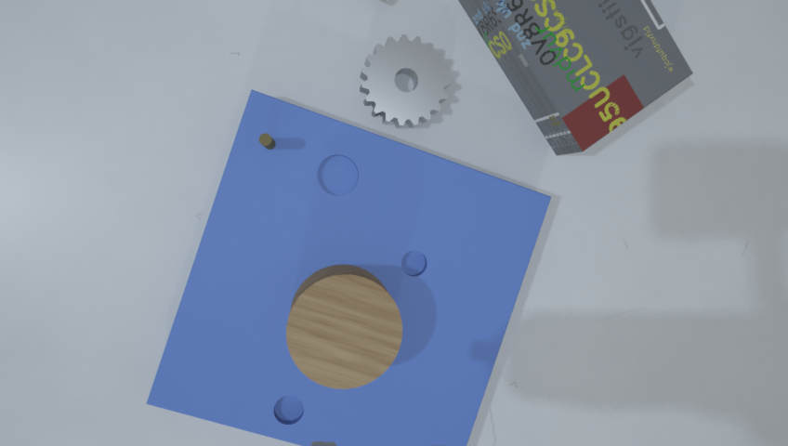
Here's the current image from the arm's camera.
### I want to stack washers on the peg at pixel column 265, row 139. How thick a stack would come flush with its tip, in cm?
~2cm

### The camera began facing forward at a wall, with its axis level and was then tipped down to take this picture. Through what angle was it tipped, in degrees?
~82°

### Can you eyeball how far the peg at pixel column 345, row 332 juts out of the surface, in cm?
~3cm

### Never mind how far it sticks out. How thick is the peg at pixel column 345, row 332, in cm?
~4cm

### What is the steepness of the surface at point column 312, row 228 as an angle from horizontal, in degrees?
~0°

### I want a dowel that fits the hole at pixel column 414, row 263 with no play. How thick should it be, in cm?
~1cm

